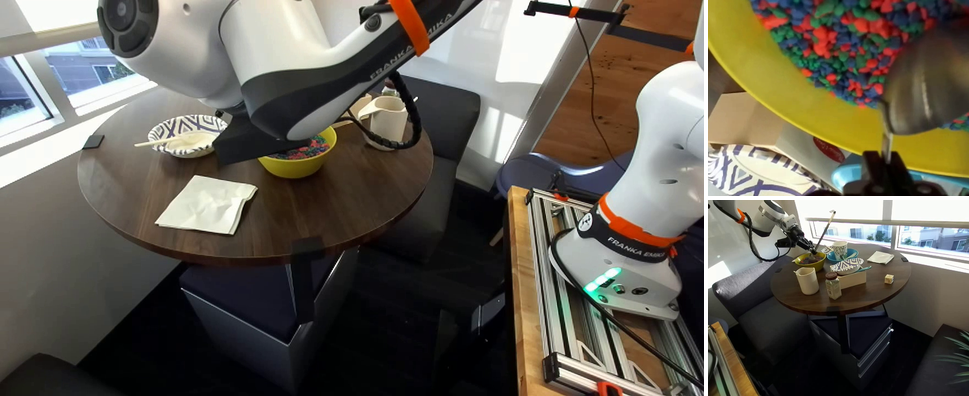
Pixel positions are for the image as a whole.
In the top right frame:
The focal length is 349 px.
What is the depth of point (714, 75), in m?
0.372
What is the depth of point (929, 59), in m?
0.131
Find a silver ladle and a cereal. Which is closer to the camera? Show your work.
Silver ladle: pixel (952, 68), depth ≈ 12.8 cm
Cereal: pixel (834, 35), depth ≈ 17.8 cm
Depths: 12.8 < 17.8
Answer: silver ladle
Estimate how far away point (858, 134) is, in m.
0.225
